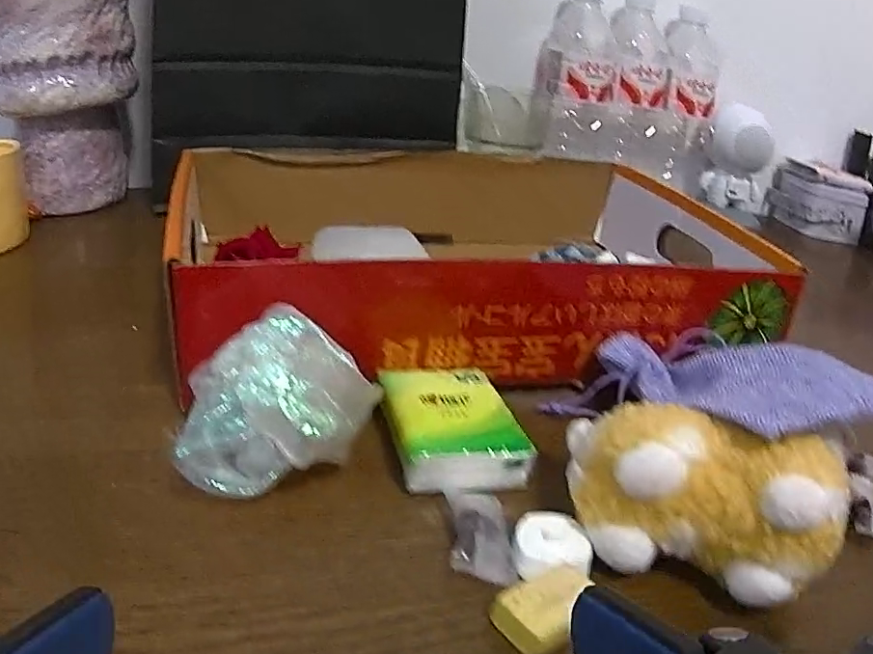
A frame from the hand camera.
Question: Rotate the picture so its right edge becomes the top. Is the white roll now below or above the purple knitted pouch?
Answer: Below.

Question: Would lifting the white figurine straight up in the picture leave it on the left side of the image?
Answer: No.

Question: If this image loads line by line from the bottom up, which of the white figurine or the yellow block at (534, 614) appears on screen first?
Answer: The yellow block.

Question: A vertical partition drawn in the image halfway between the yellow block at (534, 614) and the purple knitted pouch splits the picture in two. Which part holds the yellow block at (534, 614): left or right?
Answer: Left.

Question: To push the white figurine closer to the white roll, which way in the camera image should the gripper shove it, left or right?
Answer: Left.

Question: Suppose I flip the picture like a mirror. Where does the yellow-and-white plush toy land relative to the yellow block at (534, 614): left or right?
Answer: Left.

